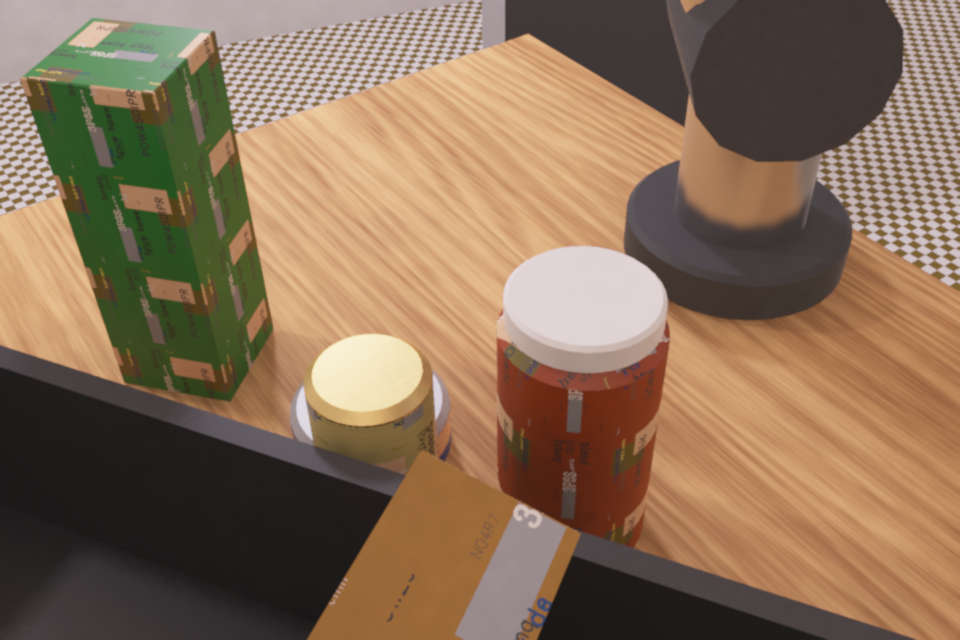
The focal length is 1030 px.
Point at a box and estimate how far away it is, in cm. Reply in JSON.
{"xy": [156, 200], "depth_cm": 50.4}
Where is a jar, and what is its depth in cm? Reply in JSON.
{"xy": [581, 388], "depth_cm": 41.3}
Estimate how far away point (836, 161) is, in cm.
228.9
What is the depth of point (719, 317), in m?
0.64
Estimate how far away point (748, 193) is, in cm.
61.0
